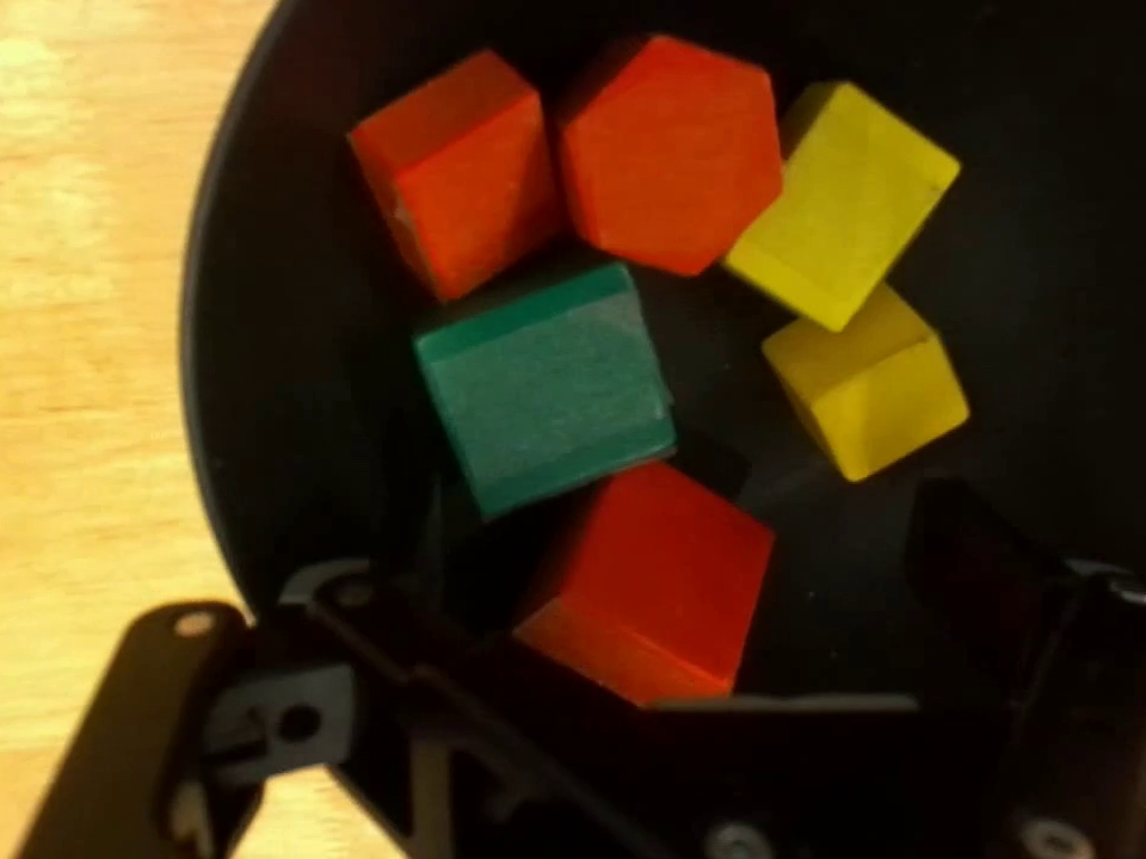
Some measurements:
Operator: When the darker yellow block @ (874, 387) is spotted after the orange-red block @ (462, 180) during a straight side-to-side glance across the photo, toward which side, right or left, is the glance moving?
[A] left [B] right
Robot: [B] right
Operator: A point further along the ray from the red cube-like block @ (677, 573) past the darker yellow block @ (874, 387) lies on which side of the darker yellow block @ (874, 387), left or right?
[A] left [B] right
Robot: [B] right
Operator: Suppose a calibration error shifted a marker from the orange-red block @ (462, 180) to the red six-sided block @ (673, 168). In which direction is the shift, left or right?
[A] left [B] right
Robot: [B] right
